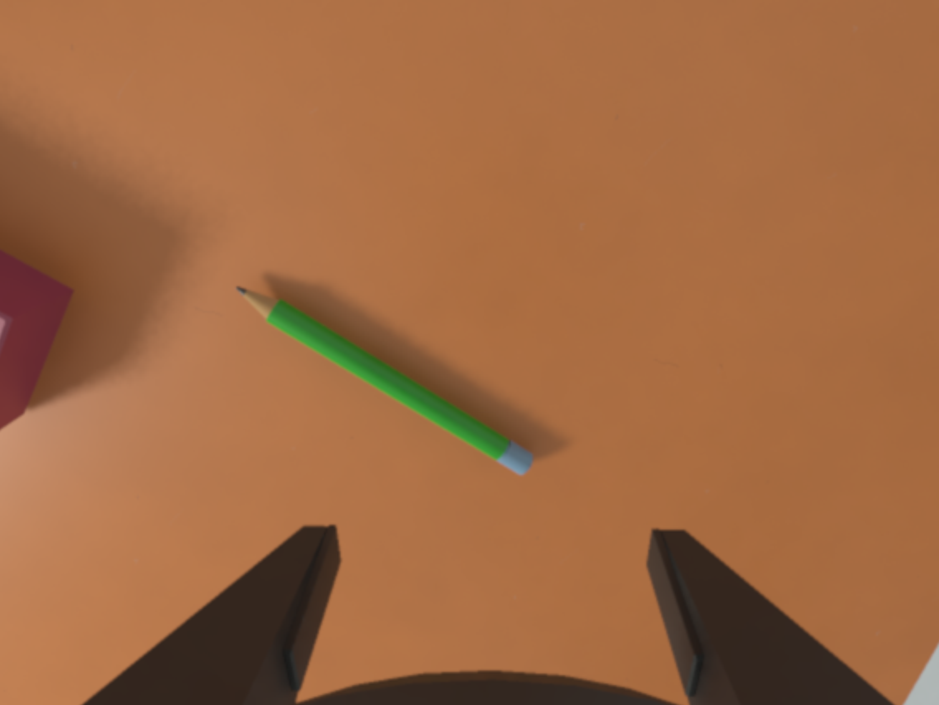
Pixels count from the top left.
Is the gripper more to the left than the pen is? Answer yes or no.
=> no
Tell me the horizontal and vertical moves to align the end effector with the spot at 718,110. Round it.
=> right 3 in, up 3 in
Sideways move to line up with the spot at 55,181, please. Round it.
=> left 5 in
Left or right of the claw is the spot at 60,76?
=> left
How much up-down offset separates the spot at 60,76 from the TCP's approach line in the tool frame? Round it.
=> up 3 in
Teleop question: on the wrist feed, do I drive up or down to aim at the spot at 55,181?
=> up
how much further forward from the fingertips to the pen
Round it.
=> 4 in
